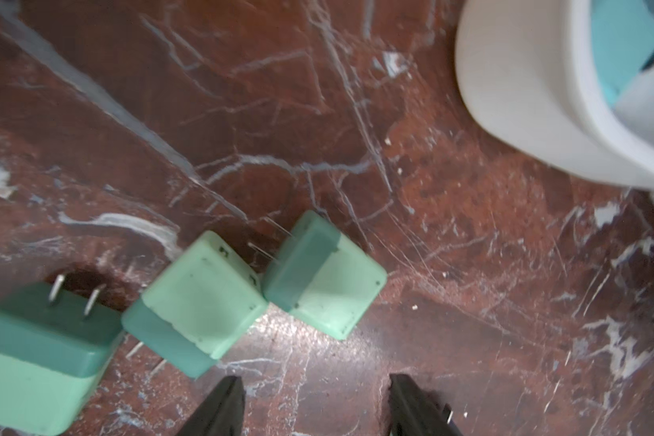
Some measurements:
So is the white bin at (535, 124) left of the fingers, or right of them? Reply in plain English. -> Horizontally, the white bin at (535, 124) is offset from the gripper to the right.
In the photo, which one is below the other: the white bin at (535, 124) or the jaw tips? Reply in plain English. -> In the photo, the jaw tips are below the white bin at (535, 124).
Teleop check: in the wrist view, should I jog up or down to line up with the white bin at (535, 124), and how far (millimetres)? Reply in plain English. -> Looking through the wrist camera, the vertical separation between the gripper's forward line and the white bin at (535, 124) is 78 mm up.
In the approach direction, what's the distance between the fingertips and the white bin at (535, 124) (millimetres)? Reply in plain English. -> Looking down the gripper's axis, the fingertips are behind the white bin at (535, 124) by 50 mm.
